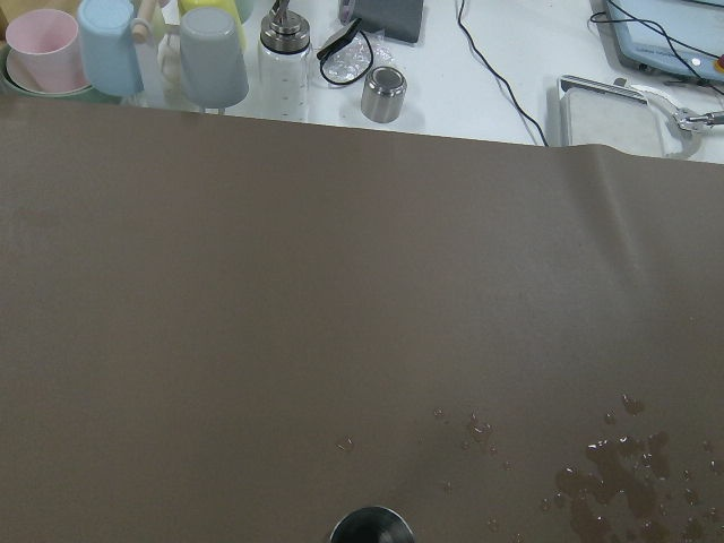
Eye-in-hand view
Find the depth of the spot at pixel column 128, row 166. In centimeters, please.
50.1 centimeters.
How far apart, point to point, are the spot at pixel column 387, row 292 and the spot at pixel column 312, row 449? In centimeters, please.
15.2 centimeters.
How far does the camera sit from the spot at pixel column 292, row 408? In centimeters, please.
41.3 centimeters.
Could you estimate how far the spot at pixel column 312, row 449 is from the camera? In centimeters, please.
40.0 centimeters.
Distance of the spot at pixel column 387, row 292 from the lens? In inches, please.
18.8 inches.
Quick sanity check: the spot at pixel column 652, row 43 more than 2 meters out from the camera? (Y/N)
N.
